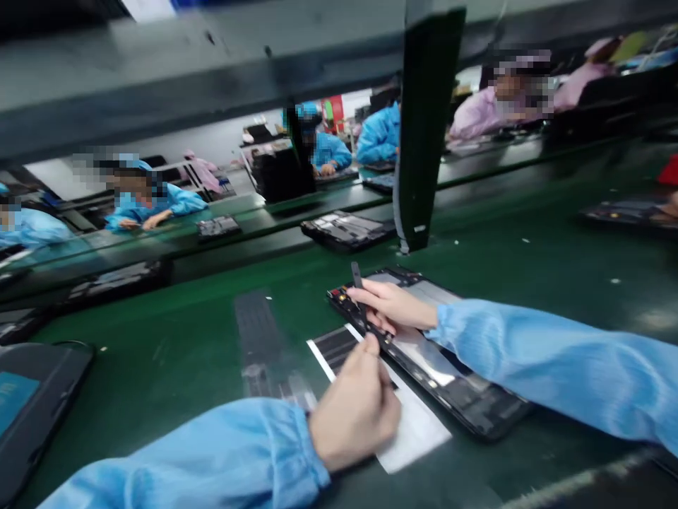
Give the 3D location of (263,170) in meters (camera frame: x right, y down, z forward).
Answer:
(-0.323, -0.478, 0.905)

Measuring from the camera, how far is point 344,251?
1.718ft

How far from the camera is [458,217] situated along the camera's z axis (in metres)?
0.66

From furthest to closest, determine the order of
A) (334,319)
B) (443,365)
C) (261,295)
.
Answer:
(261,295) > (334,319) > (443,365)

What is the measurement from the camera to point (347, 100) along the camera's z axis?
4670 millimetres

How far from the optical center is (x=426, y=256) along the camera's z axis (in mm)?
484

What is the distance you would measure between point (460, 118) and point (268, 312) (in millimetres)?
2178

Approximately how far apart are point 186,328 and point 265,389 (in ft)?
0.68

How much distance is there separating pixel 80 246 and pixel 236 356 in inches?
68.33

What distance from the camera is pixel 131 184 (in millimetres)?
1082

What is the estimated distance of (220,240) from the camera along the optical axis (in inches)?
27.14

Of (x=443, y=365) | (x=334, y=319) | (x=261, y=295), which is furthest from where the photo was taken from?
(x=261, y=295)

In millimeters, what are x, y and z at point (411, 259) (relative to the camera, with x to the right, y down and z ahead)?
(141, 14, 479)

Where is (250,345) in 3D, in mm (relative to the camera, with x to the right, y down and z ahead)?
(-135, 183, 314)

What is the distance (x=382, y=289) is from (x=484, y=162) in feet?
7.17

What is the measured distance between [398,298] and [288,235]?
0.49 meters

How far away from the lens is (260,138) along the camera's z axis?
2.97 m

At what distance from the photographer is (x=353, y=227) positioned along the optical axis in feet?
1.99

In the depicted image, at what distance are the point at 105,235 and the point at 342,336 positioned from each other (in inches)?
84.12

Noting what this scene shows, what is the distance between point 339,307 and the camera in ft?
1.13

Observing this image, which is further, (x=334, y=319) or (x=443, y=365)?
(x=334, y=319)
